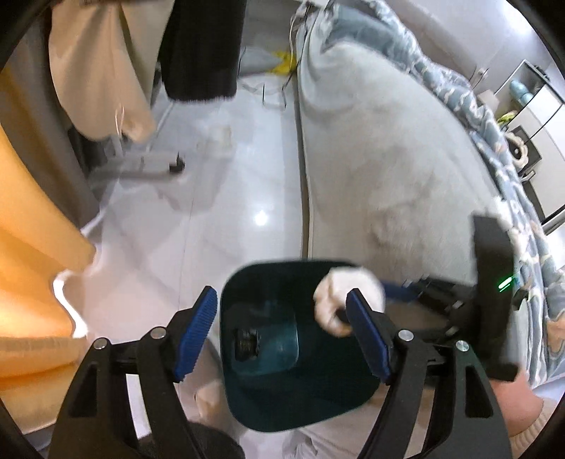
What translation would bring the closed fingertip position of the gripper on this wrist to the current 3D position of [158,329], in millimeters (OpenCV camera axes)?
(-48, 4, -60)

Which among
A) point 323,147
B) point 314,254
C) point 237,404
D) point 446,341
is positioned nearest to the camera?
point 446,341

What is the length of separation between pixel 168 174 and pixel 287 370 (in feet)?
2.08

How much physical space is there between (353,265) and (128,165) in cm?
69.3

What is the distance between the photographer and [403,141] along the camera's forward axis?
0.30m

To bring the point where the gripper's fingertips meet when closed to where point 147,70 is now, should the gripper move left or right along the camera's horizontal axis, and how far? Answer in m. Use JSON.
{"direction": "left", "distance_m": 0.198}

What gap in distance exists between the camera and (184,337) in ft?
0.23

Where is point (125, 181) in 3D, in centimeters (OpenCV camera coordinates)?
(-46.8, -15.7, 52.5)

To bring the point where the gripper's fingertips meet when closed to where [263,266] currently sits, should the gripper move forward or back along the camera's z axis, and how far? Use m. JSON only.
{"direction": "forward", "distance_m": 0.133}

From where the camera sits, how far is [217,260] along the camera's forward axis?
53.2 centimetres

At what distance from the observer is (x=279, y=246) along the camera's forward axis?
0.60 meters

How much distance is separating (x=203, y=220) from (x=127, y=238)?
0.723ft

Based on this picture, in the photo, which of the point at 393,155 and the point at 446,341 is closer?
the point at 446,341

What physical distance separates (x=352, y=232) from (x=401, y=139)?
0.19 m

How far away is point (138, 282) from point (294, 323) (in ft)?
1.31

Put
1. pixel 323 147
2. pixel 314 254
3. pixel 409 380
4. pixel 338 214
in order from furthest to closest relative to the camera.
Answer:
pixel 323 147 > pixel 314 254 > pixel 338 214 > pixel 409 380

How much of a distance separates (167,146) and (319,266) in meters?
0.64

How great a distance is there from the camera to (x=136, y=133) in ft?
0.90

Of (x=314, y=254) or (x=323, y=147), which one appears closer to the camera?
(x=314, y=254)

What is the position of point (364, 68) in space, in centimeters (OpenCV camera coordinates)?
(23.4, -45.3, 43.4)

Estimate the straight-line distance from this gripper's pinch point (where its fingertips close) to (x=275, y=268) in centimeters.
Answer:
14.3

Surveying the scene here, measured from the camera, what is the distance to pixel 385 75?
40.6 centimetres

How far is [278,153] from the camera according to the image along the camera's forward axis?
753 millimetres

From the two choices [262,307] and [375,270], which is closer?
[375,270]

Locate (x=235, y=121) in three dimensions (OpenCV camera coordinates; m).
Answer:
(-0.174, -0.442, 0.764)

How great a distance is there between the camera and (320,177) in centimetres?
52.1

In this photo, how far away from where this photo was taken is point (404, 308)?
23.6 cm
